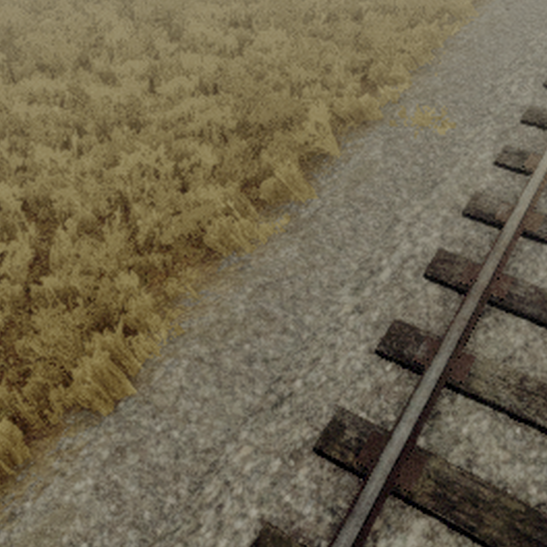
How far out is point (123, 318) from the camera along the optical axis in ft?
19.8

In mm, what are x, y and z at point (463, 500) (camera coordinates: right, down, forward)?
(1185, 1436, 4559)

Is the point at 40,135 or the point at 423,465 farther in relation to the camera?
the point at 40,135

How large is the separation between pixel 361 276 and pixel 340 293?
0.91 ft

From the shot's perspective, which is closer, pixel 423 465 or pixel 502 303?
pixel 423 465

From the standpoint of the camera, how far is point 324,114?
7.85 meters

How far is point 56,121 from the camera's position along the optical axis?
850cm

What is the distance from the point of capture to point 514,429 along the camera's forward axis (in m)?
5.04

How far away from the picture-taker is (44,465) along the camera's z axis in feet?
16.1

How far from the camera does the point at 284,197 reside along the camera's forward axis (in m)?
7.52

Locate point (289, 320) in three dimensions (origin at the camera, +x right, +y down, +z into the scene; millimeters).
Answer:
(107, 386, 5859)

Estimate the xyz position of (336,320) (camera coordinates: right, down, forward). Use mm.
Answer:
(508, 377, 5792)

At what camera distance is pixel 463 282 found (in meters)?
6.00

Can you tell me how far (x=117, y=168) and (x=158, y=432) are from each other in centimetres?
336

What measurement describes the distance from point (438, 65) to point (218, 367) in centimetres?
640

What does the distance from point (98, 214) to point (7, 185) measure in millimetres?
1054

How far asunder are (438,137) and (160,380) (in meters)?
4.67

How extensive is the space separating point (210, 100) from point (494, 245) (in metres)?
4.07

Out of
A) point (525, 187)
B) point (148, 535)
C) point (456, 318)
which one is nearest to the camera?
point (148, 535)

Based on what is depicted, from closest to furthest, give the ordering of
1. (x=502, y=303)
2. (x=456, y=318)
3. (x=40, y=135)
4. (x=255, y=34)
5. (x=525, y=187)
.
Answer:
(x=456, y=318)
(x=502, y=303)
(x=525, y=187)
(x=40, y=135)
(x=255, y=34)

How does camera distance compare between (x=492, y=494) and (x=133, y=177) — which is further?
(x=133, y=177)

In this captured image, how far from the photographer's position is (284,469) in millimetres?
4674

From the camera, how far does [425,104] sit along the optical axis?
8685 millimetres
